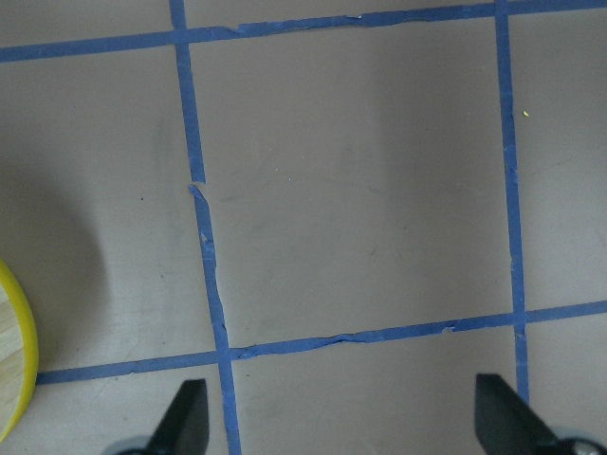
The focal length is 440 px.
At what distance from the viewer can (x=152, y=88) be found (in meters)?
0.314

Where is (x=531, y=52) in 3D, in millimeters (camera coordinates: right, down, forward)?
(168, -131, 328)

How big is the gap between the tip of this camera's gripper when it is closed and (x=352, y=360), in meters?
0.193

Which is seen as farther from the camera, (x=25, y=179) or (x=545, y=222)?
(x=545, y=222)

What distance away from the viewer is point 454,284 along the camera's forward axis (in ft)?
1.130

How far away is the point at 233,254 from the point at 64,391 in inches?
6.56

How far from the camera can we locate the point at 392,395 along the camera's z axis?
35.1cm

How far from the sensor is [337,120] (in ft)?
1.066

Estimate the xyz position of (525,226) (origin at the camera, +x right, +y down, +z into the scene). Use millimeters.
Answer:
(171, -1, 343)

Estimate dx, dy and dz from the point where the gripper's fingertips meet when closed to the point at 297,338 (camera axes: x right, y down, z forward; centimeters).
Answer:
(-1.8, 2.9, 18.1)

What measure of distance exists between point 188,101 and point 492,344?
0.982 ft

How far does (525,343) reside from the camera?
354 millimetres

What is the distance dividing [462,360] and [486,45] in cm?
24.3

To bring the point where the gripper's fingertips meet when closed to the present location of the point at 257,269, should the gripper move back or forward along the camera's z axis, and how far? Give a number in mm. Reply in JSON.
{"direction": "forward", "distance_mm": 173}

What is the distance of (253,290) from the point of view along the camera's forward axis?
0.335m

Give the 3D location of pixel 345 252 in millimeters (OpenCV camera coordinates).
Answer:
(31, 19, 336)

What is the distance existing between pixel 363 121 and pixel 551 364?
0.813 feet

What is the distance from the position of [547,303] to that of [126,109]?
0.354 m

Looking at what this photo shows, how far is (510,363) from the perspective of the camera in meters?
0.354

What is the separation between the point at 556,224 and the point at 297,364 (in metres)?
0.230

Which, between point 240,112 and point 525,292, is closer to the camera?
point 240,112

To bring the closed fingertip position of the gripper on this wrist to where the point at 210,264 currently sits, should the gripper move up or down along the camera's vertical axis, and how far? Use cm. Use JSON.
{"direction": "up", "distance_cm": 3.0}

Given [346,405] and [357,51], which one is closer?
[357,51]

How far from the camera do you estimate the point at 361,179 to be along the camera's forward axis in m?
0.331

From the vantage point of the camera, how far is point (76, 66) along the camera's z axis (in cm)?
30.9
